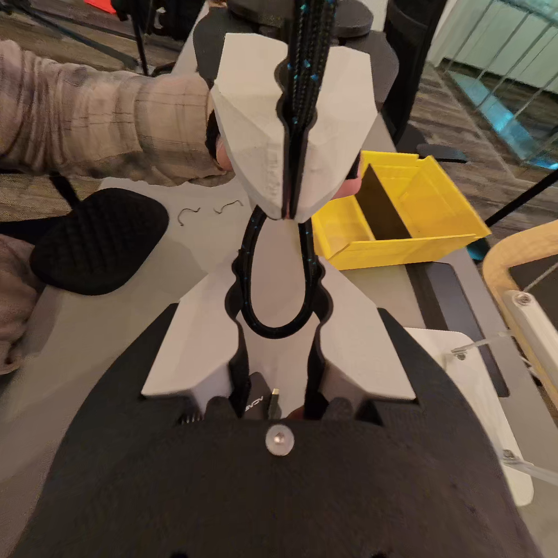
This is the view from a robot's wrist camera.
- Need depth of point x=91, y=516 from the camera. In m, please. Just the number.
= 0.040
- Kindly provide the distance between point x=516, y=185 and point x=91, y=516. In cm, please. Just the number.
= 354.6
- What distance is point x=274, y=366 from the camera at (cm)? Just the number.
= 32.0
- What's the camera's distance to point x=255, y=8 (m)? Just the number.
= 0.107
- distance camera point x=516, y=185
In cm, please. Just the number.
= 239.2
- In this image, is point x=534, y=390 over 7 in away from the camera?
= yes
